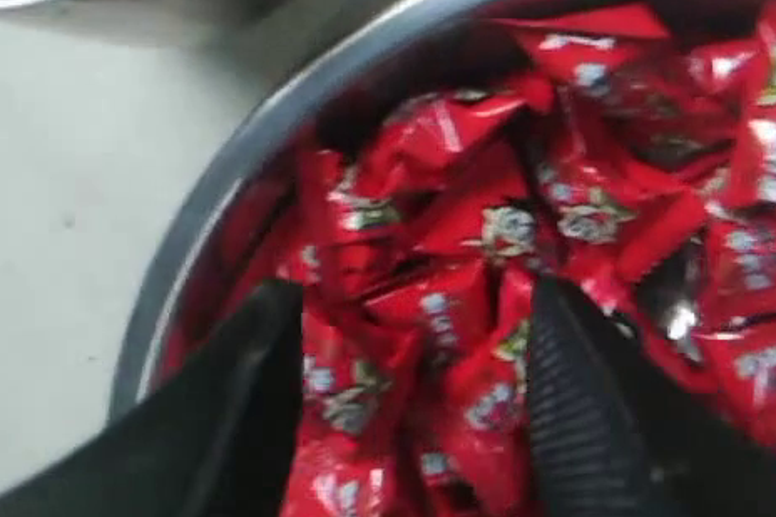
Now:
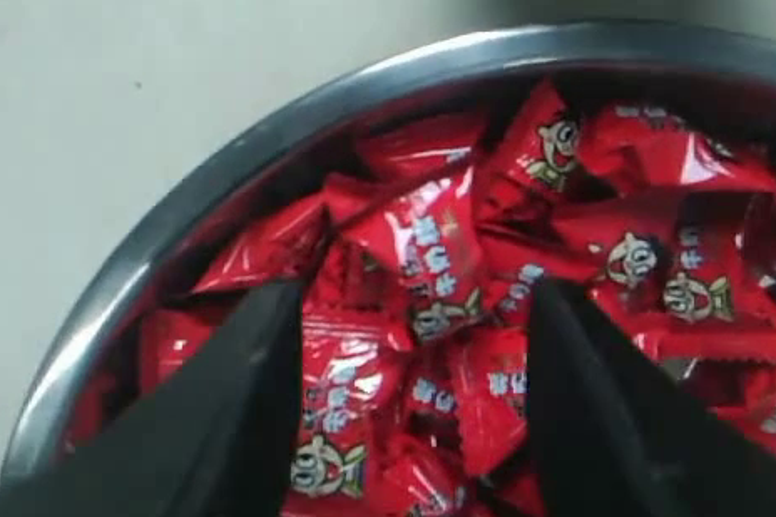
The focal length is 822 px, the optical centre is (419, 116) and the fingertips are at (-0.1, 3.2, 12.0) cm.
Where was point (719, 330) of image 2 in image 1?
[641, 229]
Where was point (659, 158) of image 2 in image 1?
[425, 143]
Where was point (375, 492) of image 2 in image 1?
out of view
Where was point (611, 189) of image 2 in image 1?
[428, 190]
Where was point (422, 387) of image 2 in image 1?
[428, 461]
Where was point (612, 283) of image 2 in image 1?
[511, 259]
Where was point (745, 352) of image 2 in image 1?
[675, 233]
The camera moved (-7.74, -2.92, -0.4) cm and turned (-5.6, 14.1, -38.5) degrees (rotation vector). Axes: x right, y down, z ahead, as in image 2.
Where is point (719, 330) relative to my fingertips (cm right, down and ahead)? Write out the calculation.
In image 1: (641, 229)
Lens distortion: small
Corrected for the turn = (641, 229) rotated by (5.6, -14.1, 38.5) degrees = (359, 196)
Disparity in x = 359 − 719 = -360 px
Pixels from centre = 359 − 419 = -60 px
Depth = (focal length × move right − pixels from centre × move ahead) / disparity = (822 × (-7.74) − (-60) × (-0.4)) / (-360) = (-6362.28 − 24) / (-360) = -6386.28 / (-360) = 17.7 cm
Right of the camera = (x − centre x) × depth / focal length = (719 − 419) × 17.7 / 822 = 6.5 cm
Down from the camera = (y − centre y) × depth / focal length = (330 − 116) × 17.7 / 822 = 4.6 cm
Offset = (right, down, depth) − fingertips = (6.5, 4.6, 17.7) − (-0.1, 3.2, 12.0) = (6.6, 1.4, 5.7) cm
Between the fingers? no
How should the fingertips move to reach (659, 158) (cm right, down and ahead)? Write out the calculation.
In image 1: (425, 143)
Lens distortion: small
Corrected for the turn = (425, 143) rotated by (5.6, -14.1, 38.5) degrees = (242, -2)
Disparity in x = 242 − 659 = -417 px
Pixels from centre = 242 − 419 = -177 px
Depth = (focal length × move right − pixels from centre × move ahead) / disparity = (822 × (-7.74) − (-177) × (-0.4)) / (-417) = (-6362.28 − 70.8) / (-417) = -6433.08 / (-417) = 15.4 cm
Right of the camera = (x − centre x) × depth / focal length = (659 − 419) × 15.4 / 822 = 4.5 cm
Down from the camera = (y − centre y) × depth / focal length = (158 − 116) × 15.4 / 822 = 0.8 cm
Offset = (right, down, depth) − fingertips = (4.5, 0.8, 15.4) − (-0.1, 3.2, 12.0) = (4.6, -2.4, 3.4) cm
Between the fingers? no
